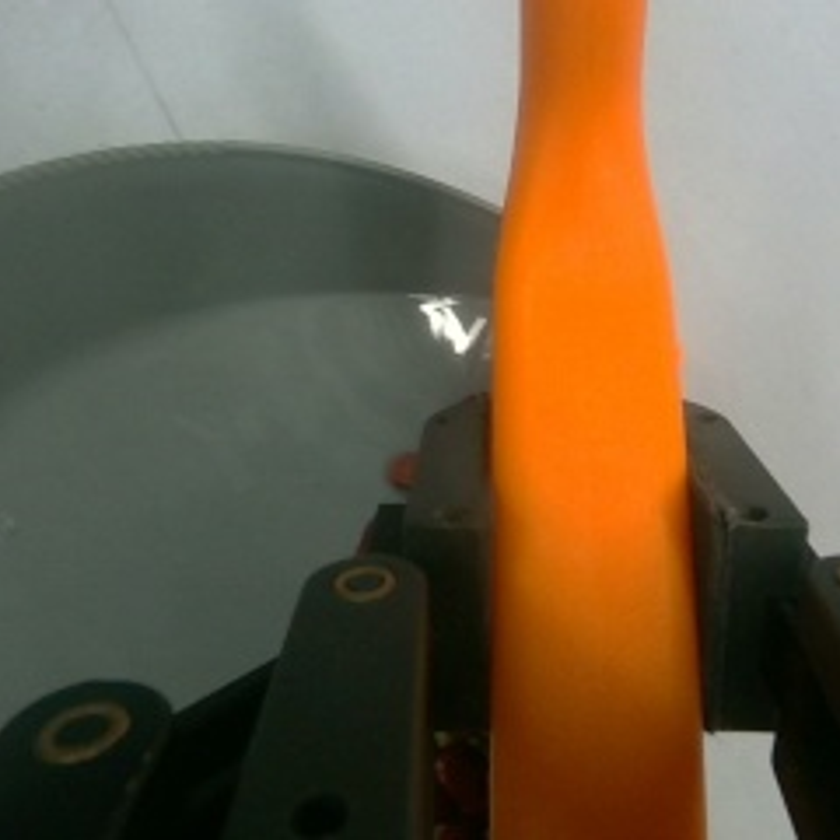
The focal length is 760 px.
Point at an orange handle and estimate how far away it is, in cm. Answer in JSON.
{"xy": [600, 768], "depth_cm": 7.5}
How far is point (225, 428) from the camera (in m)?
0.163
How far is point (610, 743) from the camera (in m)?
0.076
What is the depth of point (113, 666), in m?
0.148
